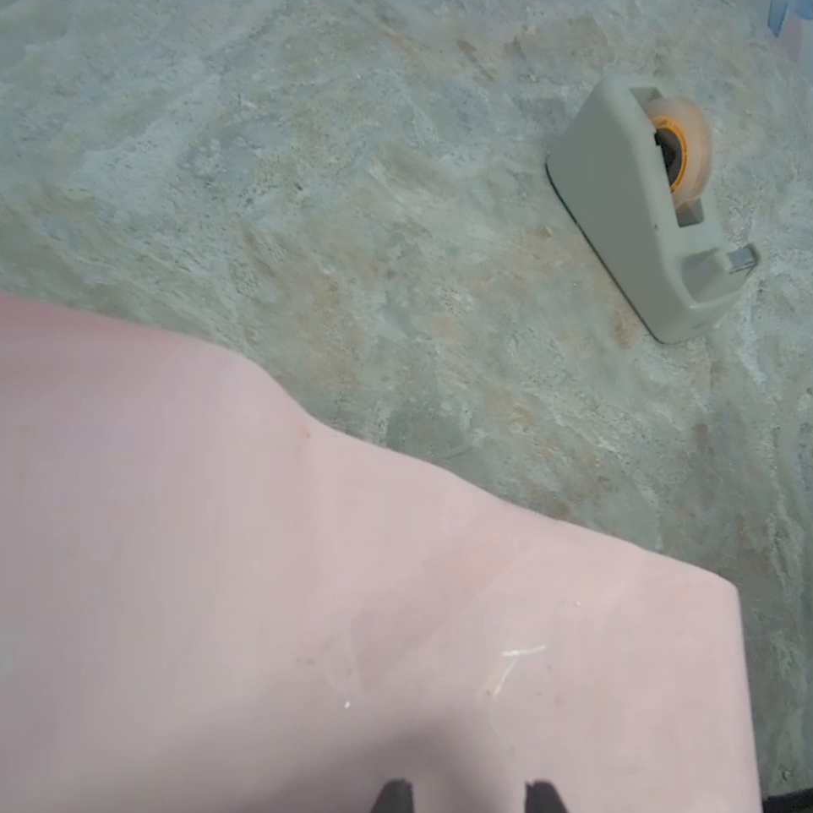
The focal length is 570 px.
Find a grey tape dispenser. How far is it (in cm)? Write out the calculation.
Position in the image: (650, 204)
Opposite edges: (590, 93), (731, 308)
Span in the image = sqrt((731 - 590)^2 + (308 - 93)^2) = 257 px
Physical span: about 12.1 cm
Distance from the camera = focal length * physical span / span in the image = 570 * 12.1 / 257 = 26.8 cm
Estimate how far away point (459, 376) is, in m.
0.236
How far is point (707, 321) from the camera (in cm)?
29.3
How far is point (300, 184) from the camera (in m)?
0.241
